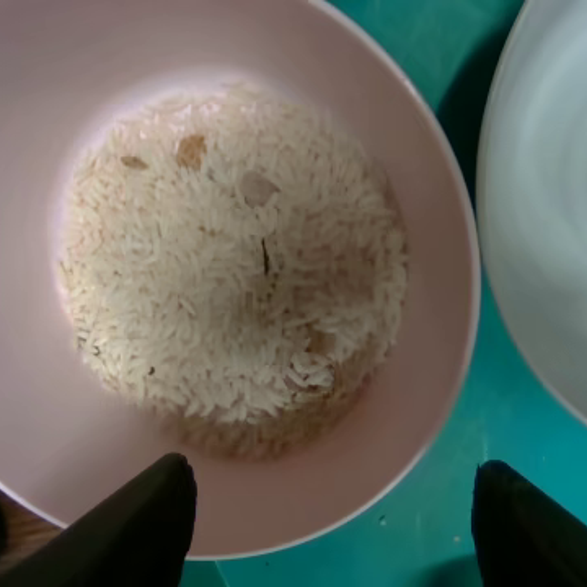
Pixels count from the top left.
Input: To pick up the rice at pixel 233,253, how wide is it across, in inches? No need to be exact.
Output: 4
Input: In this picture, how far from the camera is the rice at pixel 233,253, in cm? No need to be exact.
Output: 13
